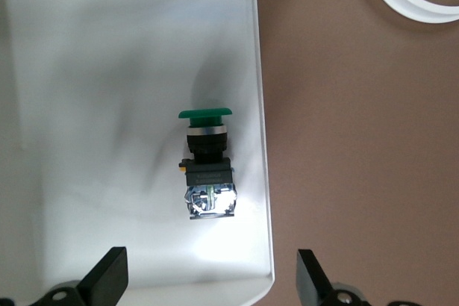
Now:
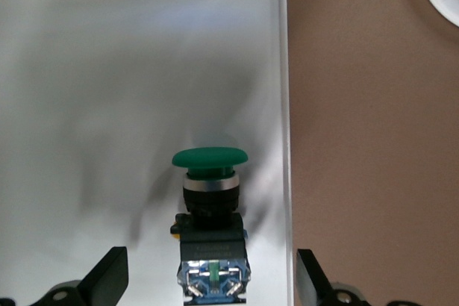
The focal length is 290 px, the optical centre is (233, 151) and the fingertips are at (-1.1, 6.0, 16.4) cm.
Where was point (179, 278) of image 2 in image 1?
[186, 199]
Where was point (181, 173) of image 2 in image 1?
[185, 128]
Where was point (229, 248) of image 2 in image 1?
[220, 176]
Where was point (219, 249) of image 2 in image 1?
[213, 176]
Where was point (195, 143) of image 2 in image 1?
[194, 105]
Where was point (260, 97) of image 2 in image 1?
[240, 72]
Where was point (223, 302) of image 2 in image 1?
[217, 216]
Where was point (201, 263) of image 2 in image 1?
[201, 187]
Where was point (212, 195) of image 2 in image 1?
[207, 137]
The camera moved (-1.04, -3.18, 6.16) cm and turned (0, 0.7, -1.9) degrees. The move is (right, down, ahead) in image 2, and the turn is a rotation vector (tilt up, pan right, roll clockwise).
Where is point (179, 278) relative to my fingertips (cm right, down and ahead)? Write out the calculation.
Match in image 1: (186, 199)
Lens distortion: small
With the camera's turn undone = (186, 199) rotated by (0, -0.7, 1.9) degrees = (181, 197)
Parallax in y = 197 − 278 = -81 px
Pixels from centre = 197 − 151 = 46 px
Depth = (focal length × move down − pixels from centre × move ahead) / parallax = (290 × (-3.18) − 46 × 6.16) / (-81) = (-922.2 − 283.36) / (-81) = -1205.56 / (-81) = 14.9 cm
Right of the camera = (x − centre x) × depth / focal length = (179 − 233) × 14.9 / 290 = -2.8 cm
Down from the camera = (y − centre y) × depth / focal length = (278 − 151) × 14.9 / 290 = 6.5 cm
From the fingertips = (right, down, depth) − fingertips = (-2.8, 6.5, 14.9) − (-1.1, 6.0, 16.4) = (-1.7, 0.5, -1.5) cm
Would the fingertips close on that exact spot? yes
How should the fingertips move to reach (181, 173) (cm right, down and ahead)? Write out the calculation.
Match in image 1: (185, 128)
Lens distortion: small
With the camera's turn undone = (185, 128) rotated by (0, -0.7, 1.9) degrees = (182, 126)
Parallax in y = 126 − 173 = -47 px
Pixels from centre = 126 − 151 = -25 px
Depth = (focal length × move down − pixels from centre × move ahead) / parallax = (290 × (-3.18) − (-25) × 6.16) / (-47) = (-922.2 − (-154)) / (-47) = -768.2 / (-47) = 16.3 cm
Right of the camera = (x − centre x) × depth / focal length = (181 − 233) × 16.3 / 290 = -2.9 cm
Down from the camera = (y − centre y) × depth / focal length = (173 − 151) × 16.3 / 290 = 1.2 cm
From the fingertips = (right, down, depth) − fingertips = (-2.9, 1.2, 16.3) − (-1.1, 6.0, 16.4) = (-1.8, -4.8, -0.1) cm
Would the fingertips close on that exact spot? no
